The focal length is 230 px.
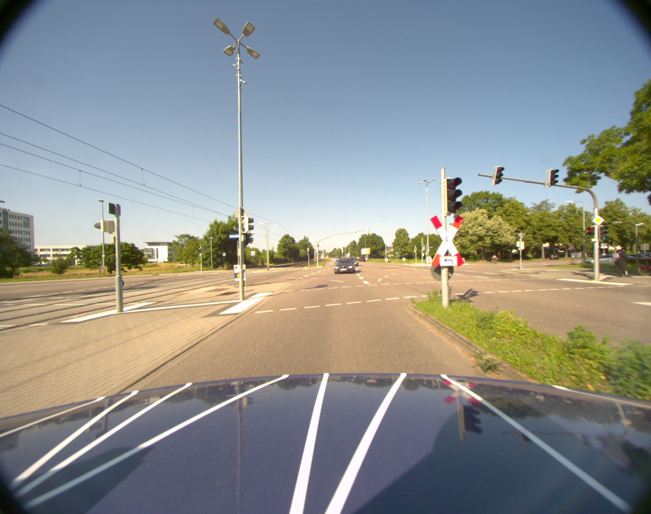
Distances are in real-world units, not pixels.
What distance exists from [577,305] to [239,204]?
580 inches

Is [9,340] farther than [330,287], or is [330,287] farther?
[330,287]

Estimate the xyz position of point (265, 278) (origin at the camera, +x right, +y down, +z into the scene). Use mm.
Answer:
(-5312, 1674, 19802)

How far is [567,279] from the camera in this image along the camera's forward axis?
14536 mm

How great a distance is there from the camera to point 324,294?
1001cm

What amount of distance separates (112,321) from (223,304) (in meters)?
3.06

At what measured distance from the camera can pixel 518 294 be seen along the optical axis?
9.33m

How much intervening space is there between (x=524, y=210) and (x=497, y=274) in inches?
1804

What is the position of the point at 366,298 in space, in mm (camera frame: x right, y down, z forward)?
(1528, 1497, 8800)

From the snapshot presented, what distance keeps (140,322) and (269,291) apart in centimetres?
551

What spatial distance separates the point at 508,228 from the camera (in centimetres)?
4766

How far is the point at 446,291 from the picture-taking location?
10098 millimetres

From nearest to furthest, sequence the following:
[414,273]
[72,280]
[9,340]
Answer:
[9,340]
[414,273]
[72,280]

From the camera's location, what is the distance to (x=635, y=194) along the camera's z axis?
12458 millimetres

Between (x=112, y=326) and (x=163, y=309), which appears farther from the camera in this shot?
(x=163, y=309)

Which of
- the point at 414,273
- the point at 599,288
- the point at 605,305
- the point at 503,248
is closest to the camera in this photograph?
the point at 605,305

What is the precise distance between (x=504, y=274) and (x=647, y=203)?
30.0 feet

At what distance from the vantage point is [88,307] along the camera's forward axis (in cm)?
942

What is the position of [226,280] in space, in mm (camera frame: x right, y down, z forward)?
(-8476, 1811, 19319)

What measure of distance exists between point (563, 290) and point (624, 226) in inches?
2891

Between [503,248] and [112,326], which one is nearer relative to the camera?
[112,326]

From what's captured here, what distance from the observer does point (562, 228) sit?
53963 mm

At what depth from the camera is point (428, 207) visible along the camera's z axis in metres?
38.9
